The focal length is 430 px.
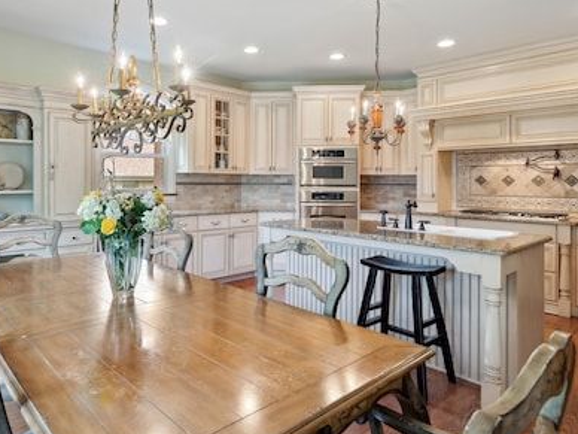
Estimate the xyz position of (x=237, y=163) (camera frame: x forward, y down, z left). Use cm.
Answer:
(567, -71, 70)

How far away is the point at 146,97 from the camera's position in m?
2.01

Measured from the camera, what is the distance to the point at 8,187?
143 inches

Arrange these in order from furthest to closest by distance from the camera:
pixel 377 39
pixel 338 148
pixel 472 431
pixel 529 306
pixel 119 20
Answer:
pixel 338 148 > pixel 377 39 > pixel 119 20 > pixel 529 306 > pixel 472 431

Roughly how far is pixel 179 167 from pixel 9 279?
129 inches

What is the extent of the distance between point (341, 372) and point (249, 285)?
13.0ft

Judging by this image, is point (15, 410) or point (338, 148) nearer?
point (15, 410)

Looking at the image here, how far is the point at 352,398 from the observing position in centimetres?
113

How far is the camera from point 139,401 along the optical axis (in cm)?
101

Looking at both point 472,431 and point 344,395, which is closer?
point 472,431

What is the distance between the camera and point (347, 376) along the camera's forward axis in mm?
1225

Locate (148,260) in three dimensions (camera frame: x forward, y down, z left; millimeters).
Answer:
(2497, 256, 844)

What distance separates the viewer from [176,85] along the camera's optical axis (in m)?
1.74

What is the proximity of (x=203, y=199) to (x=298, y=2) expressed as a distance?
2.94 meters

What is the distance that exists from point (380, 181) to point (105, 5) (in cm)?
429

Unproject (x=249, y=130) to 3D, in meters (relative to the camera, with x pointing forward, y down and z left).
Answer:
(5.76, -1.16, 0.55)

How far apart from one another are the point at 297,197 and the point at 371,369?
4.49m

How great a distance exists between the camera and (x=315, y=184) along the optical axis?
5.65 metres

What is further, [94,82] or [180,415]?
[94,82]

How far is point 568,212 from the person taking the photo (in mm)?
5001

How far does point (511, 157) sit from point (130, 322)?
4924 mm

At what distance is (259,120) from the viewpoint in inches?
227

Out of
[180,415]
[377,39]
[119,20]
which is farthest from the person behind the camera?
[377,39]
